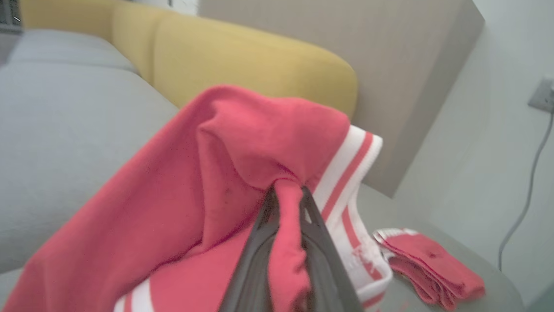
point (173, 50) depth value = 119.8 cm
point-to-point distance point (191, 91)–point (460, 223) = 113.8 cm
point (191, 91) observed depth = 102.7 cm
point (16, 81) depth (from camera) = 76.9 cm
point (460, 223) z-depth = 78.7 cm
